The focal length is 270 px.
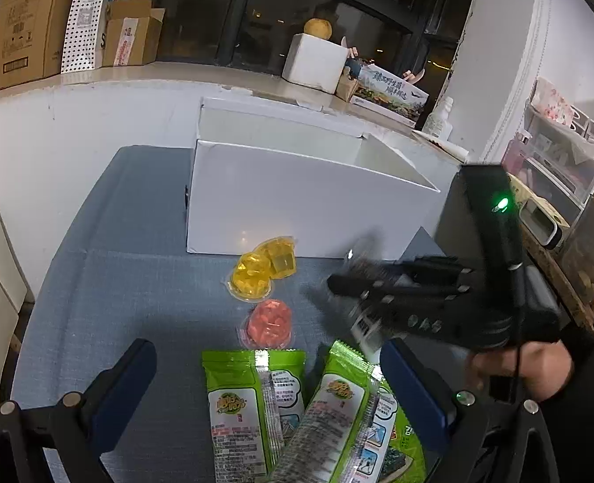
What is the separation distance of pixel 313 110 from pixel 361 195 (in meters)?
0.301

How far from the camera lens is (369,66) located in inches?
27.91

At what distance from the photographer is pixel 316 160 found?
0.756ft

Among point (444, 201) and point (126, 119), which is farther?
point (444, 201)

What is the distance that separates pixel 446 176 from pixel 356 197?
0.583 metres

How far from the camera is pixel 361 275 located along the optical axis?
21.9 centimetres

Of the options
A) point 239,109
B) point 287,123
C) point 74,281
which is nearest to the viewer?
point 74,281

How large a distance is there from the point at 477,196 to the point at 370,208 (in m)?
0.168

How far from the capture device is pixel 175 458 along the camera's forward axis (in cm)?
11.7

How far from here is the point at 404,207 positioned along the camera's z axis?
0.992ft

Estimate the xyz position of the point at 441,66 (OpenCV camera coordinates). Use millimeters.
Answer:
(591, -702, 806)

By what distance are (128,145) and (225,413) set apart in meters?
0.484

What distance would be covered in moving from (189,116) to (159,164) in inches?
4.43

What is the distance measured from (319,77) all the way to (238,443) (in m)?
0.925

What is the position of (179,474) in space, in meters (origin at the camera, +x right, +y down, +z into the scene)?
(-0.070, 0.144, 0.110)

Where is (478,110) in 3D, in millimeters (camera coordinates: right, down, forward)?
(590, -428, 652)

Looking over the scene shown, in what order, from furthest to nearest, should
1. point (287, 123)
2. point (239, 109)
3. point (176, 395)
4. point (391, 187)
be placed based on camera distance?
point (287, 123) > point (239, 109) > point (391, 187) > point (176, 395)

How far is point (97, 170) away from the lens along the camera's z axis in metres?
0.420

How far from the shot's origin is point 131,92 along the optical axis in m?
0.358

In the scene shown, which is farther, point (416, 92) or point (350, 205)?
point (416, 92)

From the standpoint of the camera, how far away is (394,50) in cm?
91.1

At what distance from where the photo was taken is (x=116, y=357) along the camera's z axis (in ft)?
0.505

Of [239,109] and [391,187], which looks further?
[239,109]
